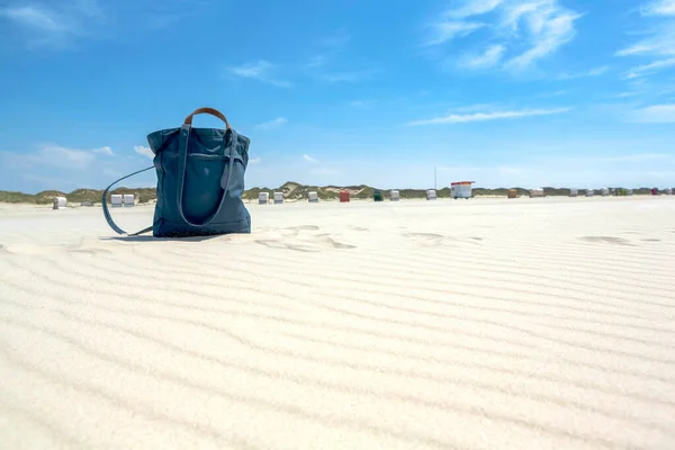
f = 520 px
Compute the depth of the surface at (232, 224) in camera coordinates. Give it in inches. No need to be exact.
about 76 in
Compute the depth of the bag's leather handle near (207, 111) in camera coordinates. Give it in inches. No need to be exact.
about 73 in
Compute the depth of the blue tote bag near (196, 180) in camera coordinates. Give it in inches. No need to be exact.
about 70 in
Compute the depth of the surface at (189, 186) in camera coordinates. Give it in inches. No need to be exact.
about 70 in
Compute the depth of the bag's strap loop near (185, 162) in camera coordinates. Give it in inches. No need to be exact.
about 69 in
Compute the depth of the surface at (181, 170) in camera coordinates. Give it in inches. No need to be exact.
about 68 in
